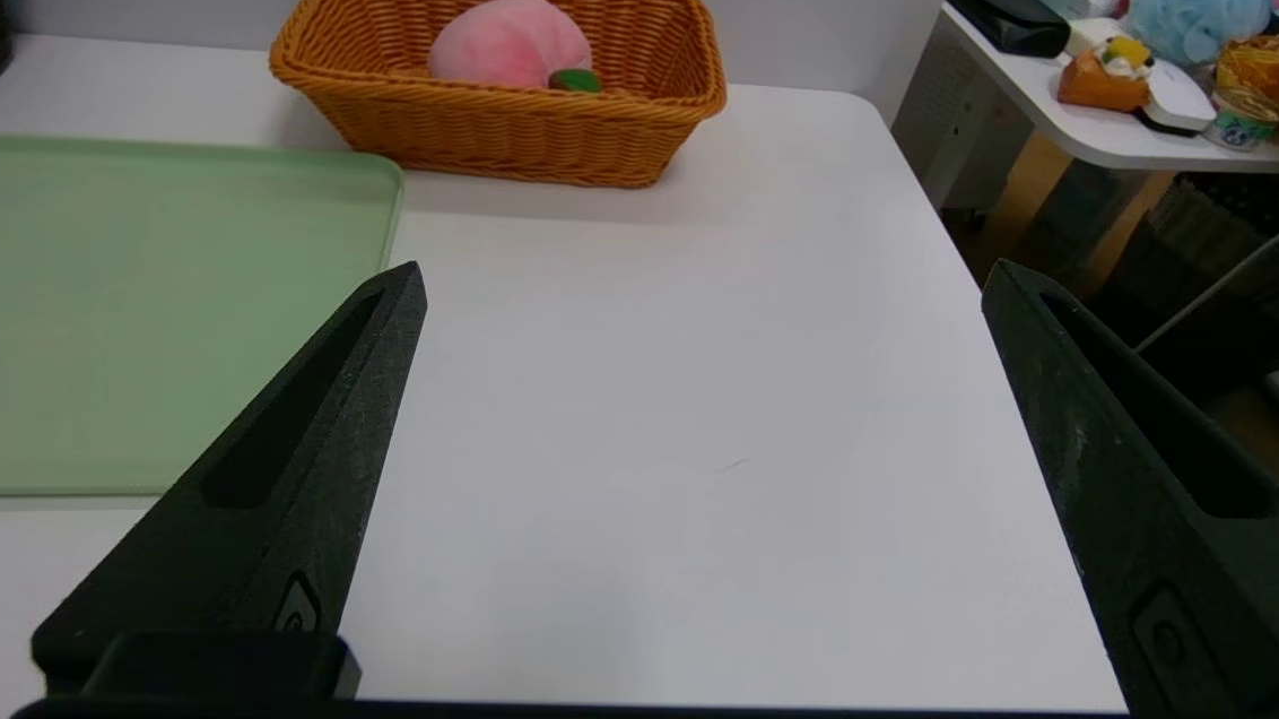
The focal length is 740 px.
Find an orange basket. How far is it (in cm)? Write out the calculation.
Location: (539, 135)
Edge pixels: (272, 49), (726, 96)
Size in pixels = sqrt((726 - 272)^2 + (96 - 49)^2) = 456 px
True size: about 28.9 cm
Depth = focal length * true size / size in pixels = 740 * 28.9 / 456 = 46.9 cm
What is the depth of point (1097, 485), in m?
0.09
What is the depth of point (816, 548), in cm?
35.6
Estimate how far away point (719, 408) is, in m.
0.41
